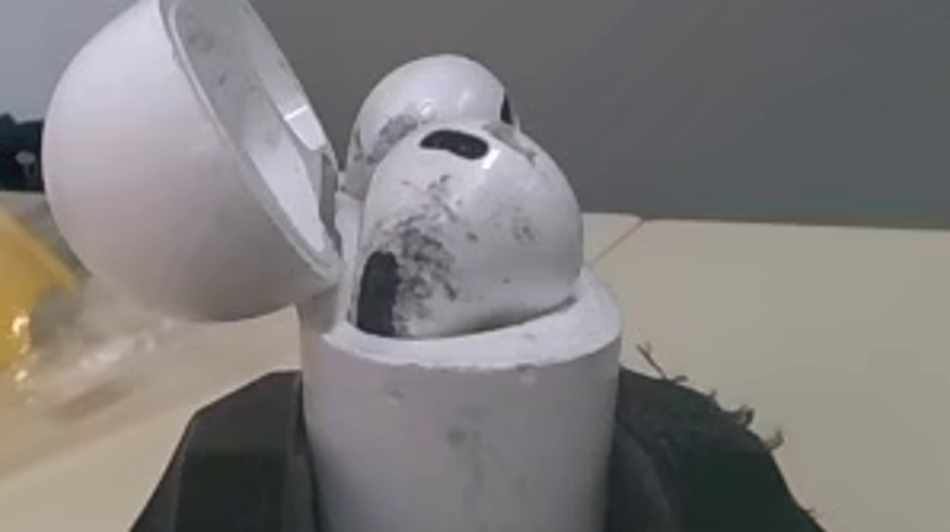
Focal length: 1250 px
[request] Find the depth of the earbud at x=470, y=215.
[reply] ~75mm
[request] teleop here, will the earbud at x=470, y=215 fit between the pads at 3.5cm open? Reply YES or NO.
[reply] YES
